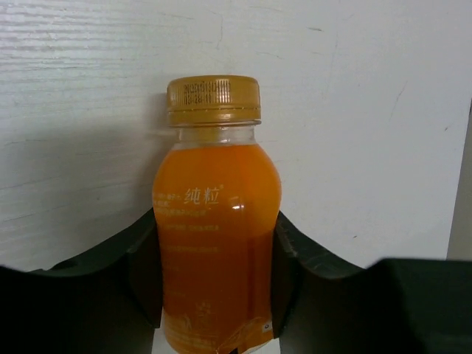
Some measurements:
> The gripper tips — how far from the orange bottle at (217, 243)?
Roughly 45 mm.
